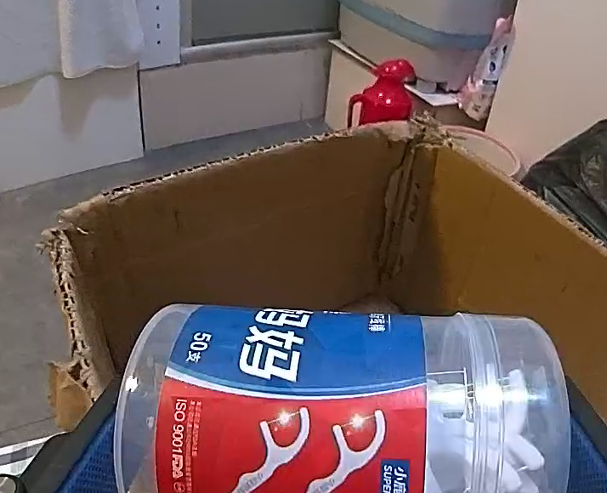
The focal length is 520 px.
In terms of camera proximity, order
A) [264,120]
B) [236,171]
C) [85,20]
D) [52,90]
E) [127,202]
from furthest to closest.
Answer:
[264,120] > [52,90] > [85,20] > [236,171] > [127,202]

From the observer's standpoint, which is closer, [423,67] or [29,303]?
[29,303]

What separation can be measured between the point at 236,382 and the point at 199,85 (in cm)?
143.5

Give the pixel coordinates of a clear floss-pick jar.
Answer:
(337,439)

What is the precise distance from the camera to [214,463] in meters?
0.089

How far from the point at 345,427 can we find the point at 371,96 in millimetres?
1137

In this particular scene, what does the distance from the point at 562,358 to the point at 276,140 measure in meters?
1.370

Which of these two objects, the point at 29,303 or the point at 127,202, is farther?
the point at 29,303

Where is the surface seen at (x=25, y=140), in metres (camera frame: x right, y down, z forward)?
(-0.732, -0.272, 1.216)

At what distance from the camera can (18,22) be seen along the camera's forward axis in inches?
39.50

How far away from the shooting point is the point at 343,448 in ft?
0.288

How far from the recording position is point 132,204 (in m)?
0.233

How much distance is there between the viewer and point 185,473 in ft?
0.295

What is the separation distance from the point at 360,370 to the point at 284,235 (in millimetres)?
209

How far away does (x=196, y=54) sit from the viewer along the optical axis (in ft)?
4.468

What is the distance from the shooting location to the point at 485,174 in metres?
0.278

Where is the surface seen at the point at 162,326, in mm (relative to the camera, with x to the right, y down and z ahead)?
(-30, 17, 106)

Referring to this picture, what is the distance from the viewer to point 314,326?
10.4 cm
